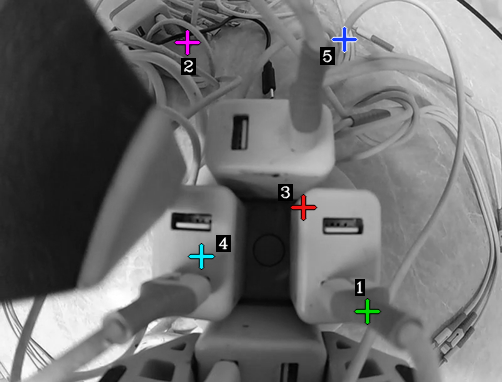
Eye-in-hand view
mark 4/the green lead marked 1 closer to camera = green lead marked 1
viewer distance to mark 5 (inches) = 6.2
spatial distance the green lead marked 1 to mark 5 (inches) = 7.4
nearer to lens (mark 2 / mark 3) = mark 3
